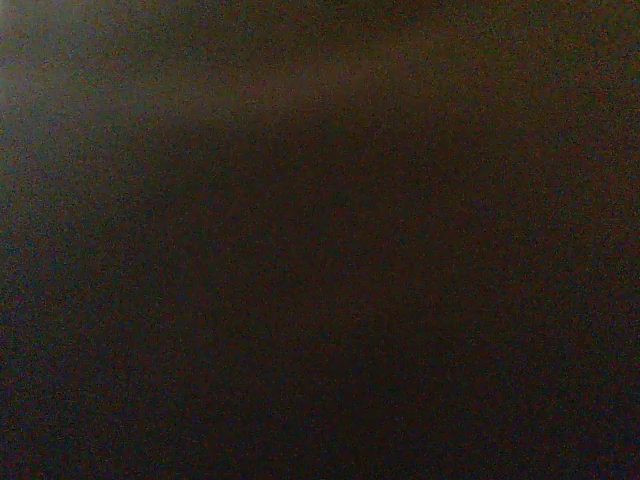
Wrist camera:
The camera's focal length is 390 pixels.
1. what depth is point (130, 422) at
I'd estimate 2.8cm.
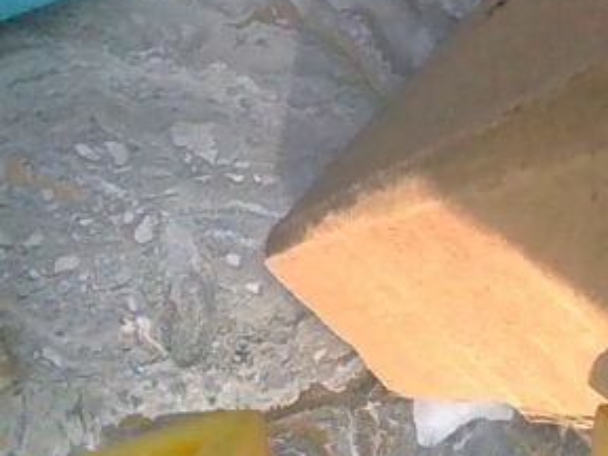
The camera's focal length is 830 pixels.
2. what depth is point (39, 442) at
I'd estimate 16.3cm.
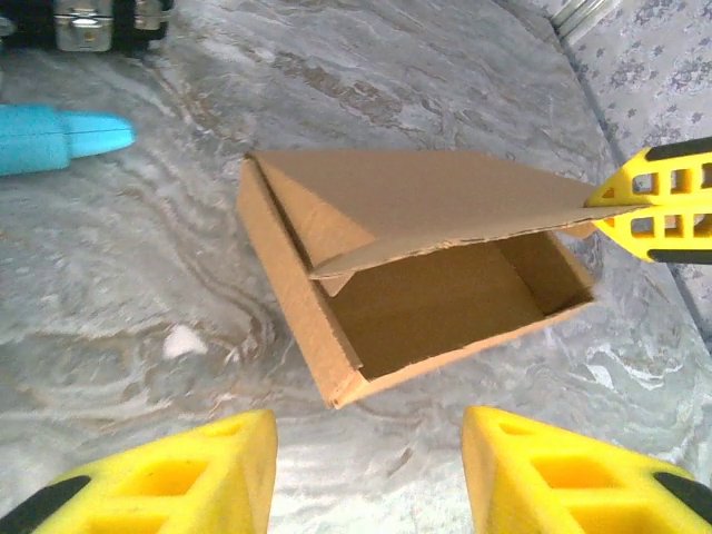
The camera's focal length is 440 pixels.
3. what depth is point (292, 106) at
I'd estimate 33.5cm.
